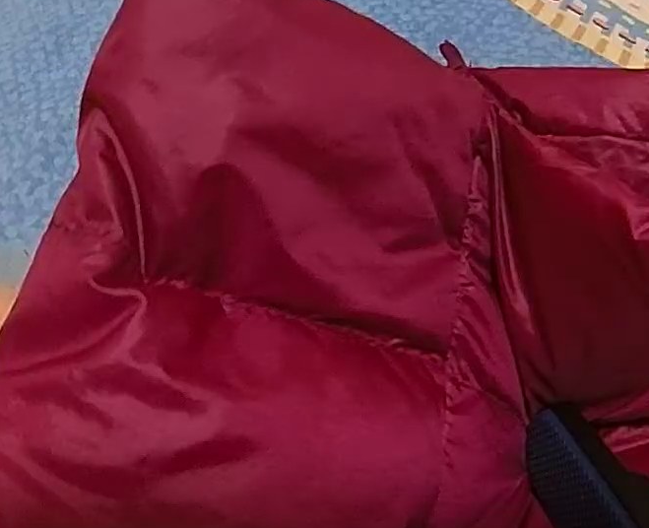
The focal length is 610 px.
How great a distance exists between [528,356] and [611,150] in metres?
0.04

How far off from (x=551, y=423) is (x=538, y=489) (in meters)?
0.01

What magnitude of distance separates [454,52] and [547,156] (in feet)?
0.36

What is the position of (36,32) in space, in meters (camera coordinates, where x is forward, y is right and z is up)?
(0.211, -0.114, 0.093)

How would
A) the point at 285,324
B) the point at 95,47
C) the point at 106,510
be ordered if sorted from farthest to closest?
the point at 95,47
the point at 285,324
the point at 106,510

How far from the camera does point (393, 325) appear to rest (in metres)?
0.09

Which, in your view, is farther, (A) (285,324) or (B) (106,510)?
(A) (285,324)

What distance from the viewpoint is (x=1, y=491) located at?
67 mm

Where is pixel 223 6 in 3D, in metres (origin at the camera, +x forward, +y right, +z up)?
(0.090, -0.016, 0.041)

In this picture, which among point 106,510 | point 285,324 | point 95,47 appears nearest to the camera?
point 106,510

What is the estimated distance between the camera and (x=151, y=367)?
0.259 feet

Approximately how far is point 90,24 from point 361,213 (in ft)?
0.57

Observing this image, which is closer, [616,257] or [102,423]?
[102,423]

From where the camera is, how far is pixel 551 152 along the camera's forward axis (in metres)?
0.10

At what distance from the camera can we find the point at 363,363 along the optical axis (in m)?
0.09

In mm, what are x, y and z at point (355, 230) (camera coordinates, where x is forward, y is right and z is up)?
(93, 5, 5)

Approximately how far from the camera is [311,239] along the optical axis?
0.09 m

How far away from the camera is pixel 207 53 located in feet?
0.29

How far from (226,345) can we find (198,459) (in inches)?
0.69

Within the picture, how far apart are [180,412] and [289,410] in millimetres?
15

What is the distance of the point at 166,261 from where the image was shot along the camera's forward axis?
88mm

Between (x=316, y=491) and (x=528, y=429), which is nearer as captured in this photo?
(x=316, y=491)

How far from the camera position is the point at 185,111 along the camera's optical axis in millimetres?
87
